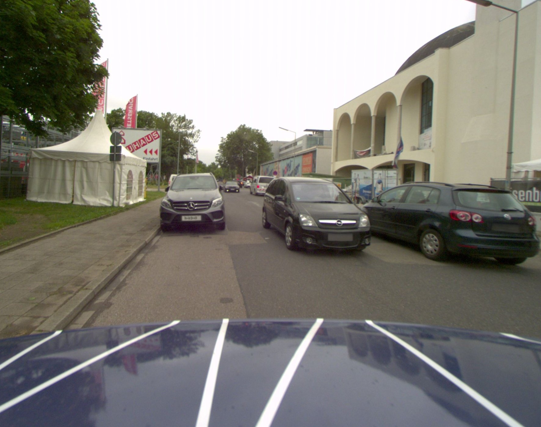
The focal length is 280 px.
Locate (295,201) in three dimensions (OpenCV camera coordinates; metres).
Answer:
(0.70, -0.43, 9.04)

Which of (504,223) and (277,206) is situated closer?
(504,223)

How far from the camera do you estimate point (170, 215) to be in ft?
24.4

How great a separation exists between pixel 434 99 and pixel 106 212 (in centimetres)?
2357

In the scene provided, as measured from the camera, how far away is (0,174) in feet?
33.1

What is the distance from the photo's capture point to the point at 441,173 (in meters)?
22.6

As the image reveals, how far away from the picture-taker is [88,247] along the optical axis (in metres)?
5.89

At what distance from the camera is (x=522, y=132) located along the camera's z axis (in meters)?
17.5

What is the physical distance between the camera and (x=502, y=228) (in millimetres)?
5210

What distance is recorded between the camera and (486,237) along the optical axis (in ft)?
17.3

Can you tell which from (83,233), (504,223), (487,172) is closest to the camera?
(504,223)

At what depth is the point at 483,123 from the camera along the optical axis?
62.6ft

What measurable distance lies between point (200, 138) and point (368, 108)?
4989cm

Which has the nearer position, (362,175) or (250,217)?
(250,217)

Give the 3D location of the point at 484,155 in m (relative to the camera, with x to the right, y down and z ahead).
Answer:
(12.72, -3.69, 19.01)

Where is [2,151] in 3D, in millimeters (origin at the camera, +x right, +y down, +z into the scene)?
(-11616, -2609, 10129)

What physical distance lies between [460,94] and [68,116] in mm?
24170

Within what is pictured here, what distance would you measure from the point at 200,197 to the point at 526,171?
15804mm

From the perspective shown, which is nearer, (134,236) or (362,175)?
(134,236)

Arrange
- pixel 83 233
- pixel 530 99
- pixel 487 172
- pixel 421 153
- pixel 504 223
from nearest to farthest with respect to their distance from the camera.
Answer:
pixel 504 223
pixel 83 233
pixel 530 99
pixel 487 172
pixel 421 153

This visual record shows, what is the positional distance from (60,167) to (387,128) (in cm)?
3144

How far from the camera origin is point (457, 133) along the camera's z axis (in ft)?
70.1

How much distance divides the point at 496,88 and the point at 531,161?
4.90 metres
